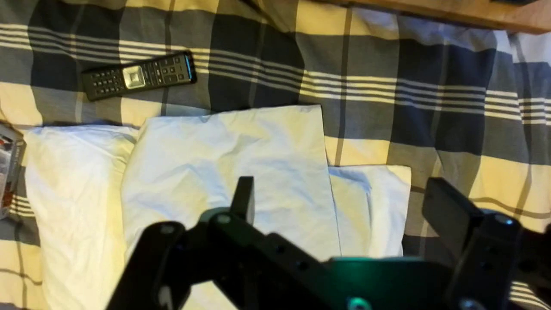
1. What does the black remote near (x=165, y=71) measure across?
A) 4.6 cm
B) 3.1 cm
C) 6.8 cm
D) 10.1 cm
A
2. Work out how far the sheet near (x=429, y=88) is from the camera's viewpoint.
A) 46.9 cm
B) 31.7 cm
A
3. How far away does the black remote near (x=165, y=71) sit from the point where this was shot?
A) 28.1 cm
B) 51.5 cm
B
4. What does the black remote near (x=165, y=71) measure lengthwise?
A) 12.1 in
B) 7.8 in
B
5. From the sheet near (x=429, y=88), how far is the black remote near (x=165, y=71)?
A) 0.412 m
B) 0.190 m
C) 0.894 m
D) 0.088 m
A
